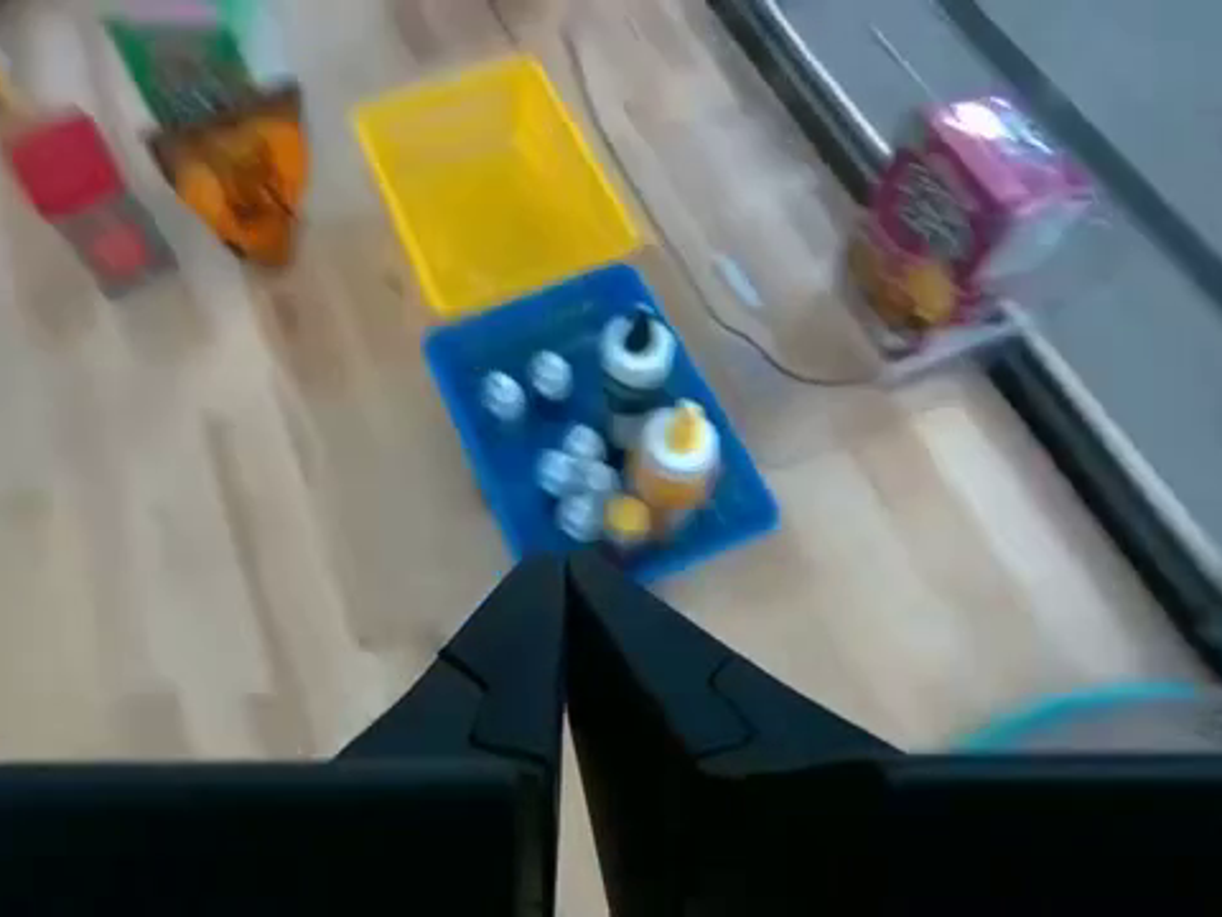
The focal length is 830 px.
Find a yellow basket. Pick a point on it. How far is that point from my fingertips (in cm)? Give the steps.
Where the fingertips would meet: pixel (577, 601), depth ≈ 10.9 cm
Yellow basket: pixel (505, 202), depth ≈ 50.9 cm
Forward = object depth - fingertip depth = 50.9 - 10.9 = 40.0 cm
Right of the fingertips ≈ -0.5 cm
Down from the fingertips ≈ -17.6 cm
Total distance = sqrt(forward^2 + right^2 + down^2) = sqrt(40.0^2 + (-0.5)^2 + (-17.6)^2) = 43.7 cm
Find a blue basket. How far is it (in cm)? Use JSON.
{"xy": [556, 319], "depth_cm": 42.1}
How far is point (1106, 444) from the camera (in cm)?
41.2
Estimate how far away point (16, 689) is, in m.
0.397
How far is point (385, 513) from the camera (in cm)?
42.8
